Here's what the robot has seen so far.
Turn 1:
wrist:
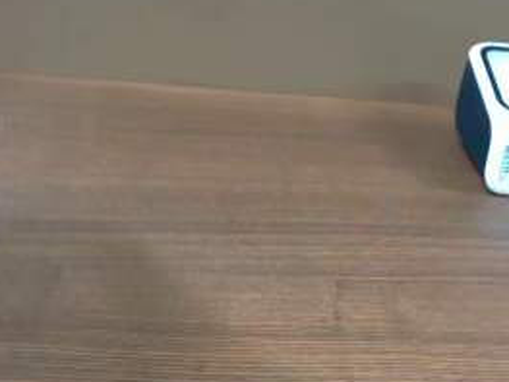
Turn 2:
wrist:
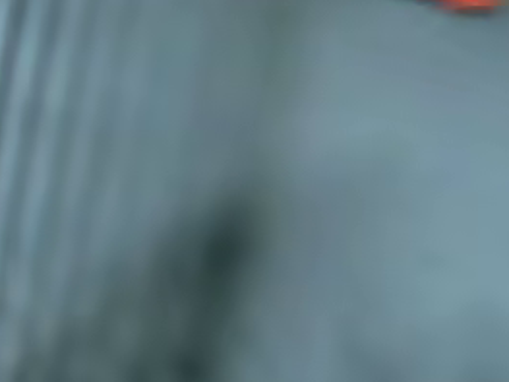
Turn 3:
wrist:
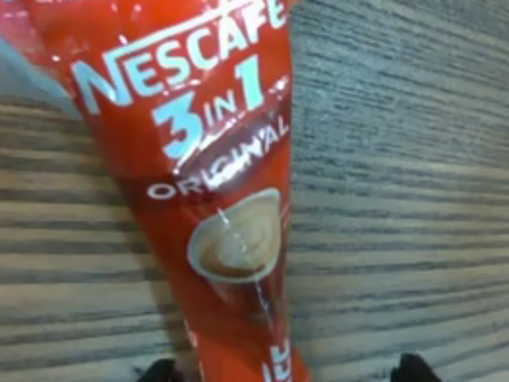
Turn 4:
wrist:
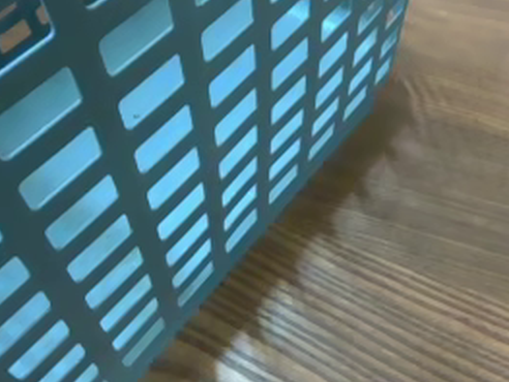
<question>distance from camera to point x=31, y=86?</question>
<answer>around 15.3 cm</answer>
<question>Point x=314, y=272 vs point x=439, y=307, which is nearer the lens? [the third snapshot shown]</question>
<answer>point x=314, y=272</answer>
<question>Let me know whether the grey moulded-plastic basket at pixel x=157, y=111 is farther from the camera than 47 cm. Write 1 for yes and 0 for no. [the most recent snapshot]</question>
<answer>0</answer>
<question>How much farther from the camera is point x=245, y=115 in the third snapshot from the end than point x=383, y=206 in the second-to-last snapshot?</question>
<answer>3.3 cm</answer>
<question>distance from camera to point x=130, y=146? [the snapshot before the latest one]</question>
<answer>around 8.0 cm</answer>
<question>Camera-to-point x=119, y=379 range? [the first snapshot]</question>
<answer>around 31.4 cm</answer>
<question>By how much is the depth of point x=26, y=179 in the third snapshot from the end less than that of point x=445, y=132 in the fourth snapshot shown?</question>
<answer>21.2 cm</answer>
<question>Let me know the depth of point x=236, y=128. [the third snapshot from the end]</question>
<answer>around 19.3 cm</answer>
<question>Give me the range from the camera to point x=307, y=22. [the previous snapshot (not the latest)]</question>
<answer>around 13.1 cm</answer>
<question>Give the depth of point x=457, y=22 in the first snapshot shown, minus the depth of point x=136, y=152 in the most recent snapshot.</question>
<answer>37.4 cm</answer>
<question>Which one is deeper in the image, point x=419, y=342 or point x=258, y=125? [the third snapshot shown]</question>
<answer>point x=419, y=342</answer>
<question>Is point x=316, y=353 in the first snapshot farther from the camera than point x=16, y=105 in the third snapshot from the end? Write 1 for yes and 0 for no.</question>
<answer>1</answer>
